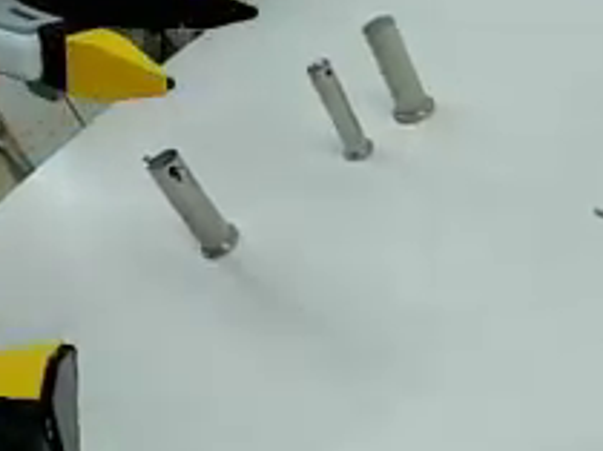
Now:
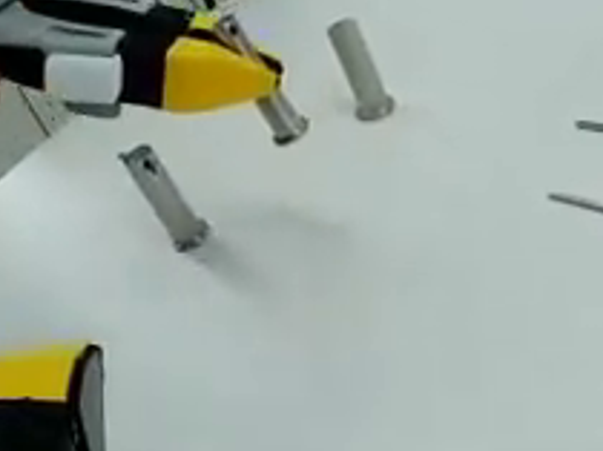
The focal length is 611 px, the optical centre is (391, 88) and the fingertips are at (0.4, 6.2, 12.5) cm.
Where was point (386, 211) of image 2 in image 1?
[422, 220]
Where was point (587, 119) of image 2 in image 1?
out of view
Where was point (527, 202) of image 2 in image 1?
[569, 212]
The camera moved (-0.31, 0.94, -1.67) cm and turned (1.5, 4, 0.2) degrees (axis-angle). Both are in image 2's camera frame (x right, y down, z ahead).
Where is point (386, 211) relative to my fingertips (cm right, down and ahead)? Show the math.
In image 1: (422, 220)
Lens distortion: small
Without the rotation = (422, 220) rotated by (-1.5, -4, -0.2) degrees = (380, 237)
Parallax in y = 237 - 211 = 26 px
Pixels from centre = 237 - 88 = 149 px
Depth = (focal length * move down - pixels from centre * move ahead) / parallax = (611 * 0.94 - 149 * (-1.67)) / 26 = (574.34 - (-248.83)) / 26 = 823.17 / 26 = 31.7 cm
Right of the camera = (x - centre x) * depth / focal length = (386 - 391) * 31.7 / 611 = -0.3 cm
Down from the camera = (y - centre y) * depth / focal length = (211 - 88) * 31.7 / 611 = 6.4 cm
From the fingertips = (right, down, depth) - fingertips = (-0.3, 6.4, 31.7) - (0.4, 6.2, 12.5) = (-0.7, 0.2, 19.2) cm
Between the fingers? no
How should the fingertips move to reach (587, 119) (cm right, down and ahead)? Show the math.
In image 1: out of view, so can't triangulate
Estimated depth ≈ 31.8 cm
Right of the camera ≈ 10.6 cm
Down from the camera ≈ 1.6 cm
From the fingertips = (right, down, depth) - fingertips = (10.6, 1.6, 31.8) - (0.4, 6.2, 12.5) = (10.2, -4.6, 19.3) cm
Between the fingers? no
